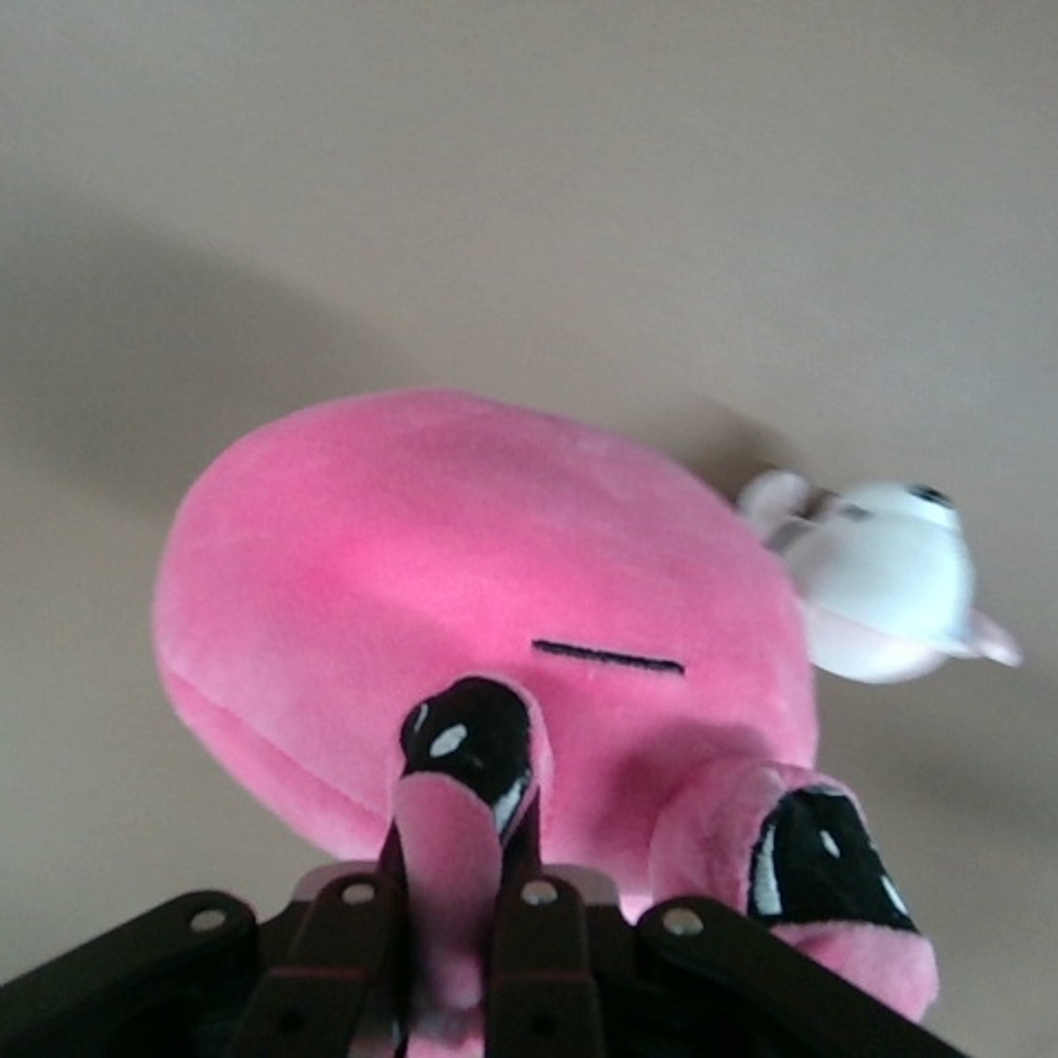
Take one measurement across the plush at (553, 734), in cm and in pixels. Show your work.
Real size ≈ 12.3 cm
Opposite edges: (298, 830), (806, 640)
Apparent size = √((806 - 298)² + (830 - 640)²) = 542 px
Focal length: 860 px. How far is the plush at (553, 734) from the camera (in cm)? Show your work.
Depth = focal length × real size / apparent size = 860 × 12.3 / 542 = 19.5 cm
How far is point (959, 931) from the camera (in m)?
0.748
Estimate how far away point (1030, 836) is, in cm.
71.6
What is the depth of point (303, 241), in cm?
48.8
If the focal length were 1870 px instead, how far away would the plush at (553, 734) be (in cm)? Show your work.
Depth = focal length × real size / apparent size = 1870 × 12.3 / 542 = 42.4 cm
